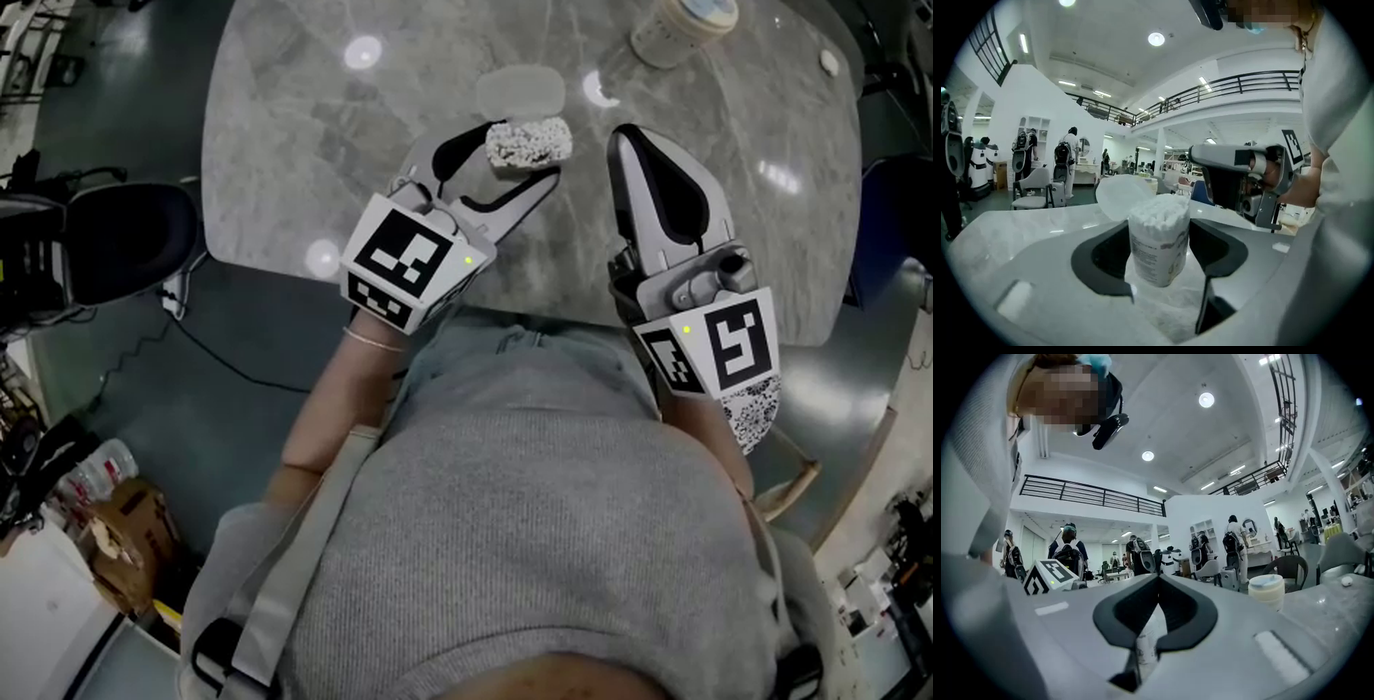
Need to know the nearer one: the point at 1201,531 or the point at 1169,506. Answer: the point at 1201,531
What is the Euclidean distance between the point at 1143,430 and the point at 1119,466 (metres)? Round it. Answer: approximately 2.0 m
From the camera's point of view, which is nearer: the point at 1192,529 or the point at 1139,495? Answer: the point at 1192,529
Is it more than 2 m from the camera to the point at 1143,430? (Y/N) Answer: Y
How far away does the point at 1234,447 sit from the point where this was shot (metres)? Round it. Answer: approximately 4.2 m
What's the depth of the point at 1119,466 in this frame (metres)? Round it. Answer: approximately 4.5 m
